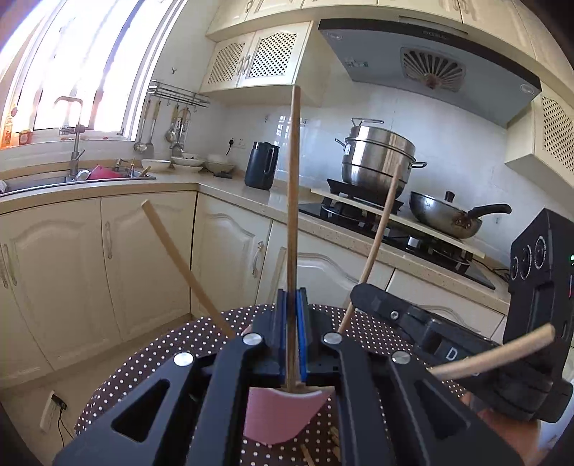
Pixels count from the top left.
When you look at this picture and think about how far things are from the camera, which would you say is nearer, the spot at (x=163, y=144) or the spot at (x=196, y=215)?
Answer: the spot at (x=196, y=215)
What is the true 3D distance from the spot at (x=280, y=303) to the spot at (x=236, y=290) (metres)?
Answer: 0.797 meters
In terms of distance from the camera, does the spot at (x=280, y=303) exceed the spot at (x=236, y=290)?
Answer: no
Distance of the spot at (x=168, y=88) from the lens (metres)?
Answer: 0.956 meters
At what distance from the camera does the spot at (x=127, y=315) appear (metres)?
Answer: 0.716 meters
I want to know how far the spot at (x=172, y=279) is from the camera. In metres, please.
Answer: 0.898 meters
